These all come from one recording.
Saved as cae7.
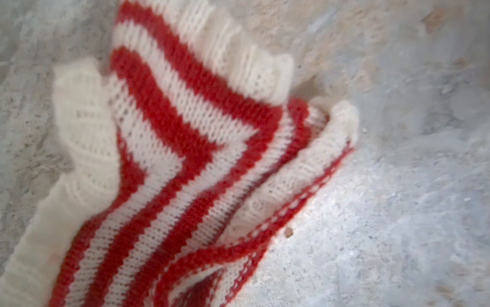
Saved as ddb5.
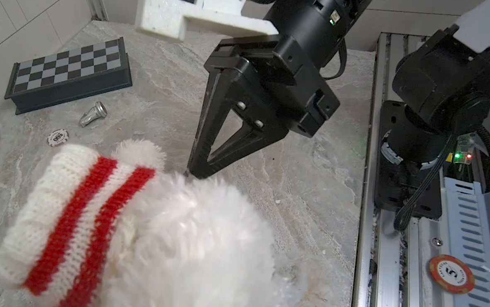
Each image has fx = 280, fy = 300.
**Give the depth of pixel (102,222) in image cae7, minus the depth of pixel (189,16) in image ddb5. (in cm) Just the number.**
-9.4

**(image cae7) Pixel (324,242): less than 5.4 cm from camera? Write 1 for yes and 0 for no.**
0

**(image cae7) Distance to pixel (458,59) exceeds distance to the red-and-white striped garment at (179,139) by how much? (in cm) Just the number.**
4.7

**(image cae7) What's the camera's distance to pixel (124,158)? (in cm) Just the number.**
6.9

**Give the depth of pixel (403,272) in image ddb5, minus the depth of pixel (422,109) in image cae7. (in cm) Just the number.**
23.4

